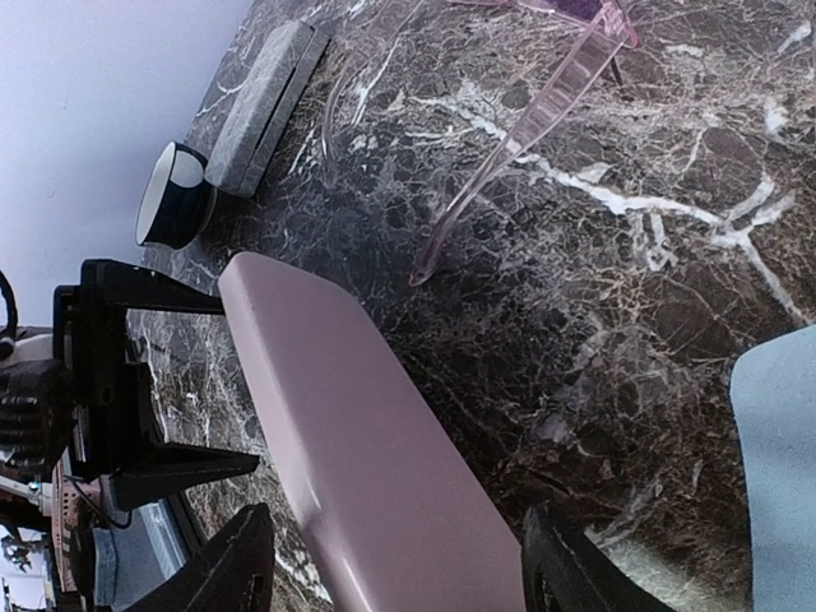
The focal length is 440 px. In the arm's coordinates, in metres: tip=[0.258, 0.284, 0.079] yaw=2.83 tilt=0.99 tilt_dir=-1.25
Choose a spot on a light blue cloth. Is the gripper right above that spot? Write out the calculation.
Light blue cloth: at (774, 375)
Going straight down, the gripper lands at: (397, 529)
Offset right in the picture ≈ 0.088 m
Offset up in the picture ≈ 0.030 m
Picture right, in the arm's axes = (cos(yaw), sin(yaw)) = (cos(2.83), sin(2.83)) = (-0.952, 0.307)
Picture up, in the arm's axes = (-sin(yaw), cos(yaw)) = (-0.307, -0.952)
Move = offset right × picture right + offset up × picture up = 0.088 × (-0.952, 0.307) + 0.030 × (-0.307, -0.952) = (-0.093, -0.002) m
Target = tip + move = (0.258, 0.284) + (-0.093, -0.002) = (0.165, 0.282) m
Length of the move = √((-0.093)² + (-0.002)²) = 0.093 m
Lined up (within 0.02 m)? 0.093 ≥ 0.02, so no
